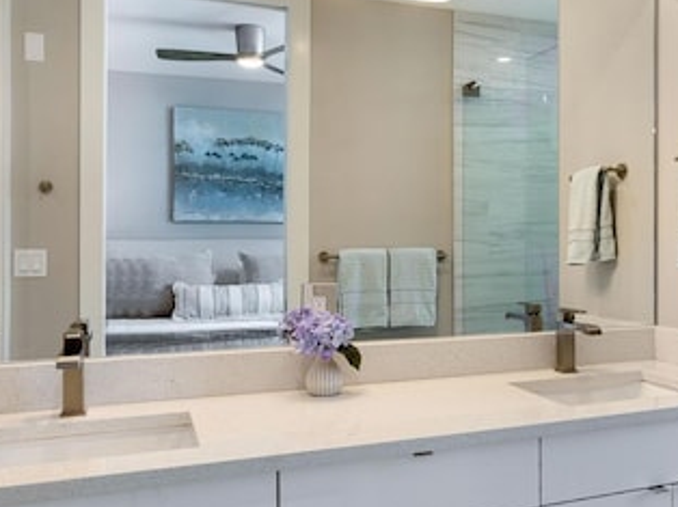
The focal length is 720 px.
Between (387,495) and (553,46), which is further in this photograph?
(553,46)

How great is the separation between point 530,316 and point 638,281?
0.41 meters

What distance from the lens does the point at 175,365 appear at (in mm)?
1872

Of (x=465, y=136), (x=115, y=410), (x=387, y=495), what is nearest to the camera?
(x=387, y=495)

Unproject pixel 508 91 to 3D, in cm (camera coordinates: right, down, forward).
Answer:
(53, -50, 215)

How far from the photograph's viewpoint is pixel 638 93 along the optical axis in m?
2.23

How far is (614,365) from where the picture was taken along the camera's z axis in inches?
85.4

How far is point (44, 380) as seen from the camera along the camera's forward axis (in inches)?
70.5

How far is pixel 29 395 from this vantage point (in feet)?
5.84

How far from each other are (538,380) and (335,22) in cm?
117

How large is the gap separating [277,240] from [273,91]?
0.41m

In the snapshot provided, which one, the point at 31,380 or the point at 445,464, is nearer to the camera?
the point at 445,464

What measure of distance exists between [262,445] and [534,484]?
23.0 inches

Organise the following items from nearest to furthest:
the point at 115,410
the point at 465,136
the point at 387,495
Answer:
1. the point at 387,495
2. the point at 115,410
3. the point at 465,136

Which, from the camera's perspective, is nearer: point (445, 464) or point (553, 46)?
point (445, 464)

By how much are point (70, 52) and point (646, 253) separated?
1.75m

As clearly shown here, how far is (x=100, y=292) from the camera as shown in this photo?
1.90 metres

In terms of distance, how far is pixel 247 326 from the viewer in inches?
77.2

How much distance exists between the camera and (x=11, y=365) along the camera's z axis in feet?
5.86

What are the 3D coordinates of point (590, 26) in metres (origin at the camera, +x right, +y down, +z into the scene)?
(0.81, -0.73, 2.19)

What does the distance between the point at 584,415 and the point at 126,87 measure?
1378mm

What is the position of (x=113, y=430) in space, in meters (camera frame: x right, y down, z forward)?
(-0.48, 0.39, 1.69)

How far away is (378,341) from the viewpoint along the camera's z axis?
203cm
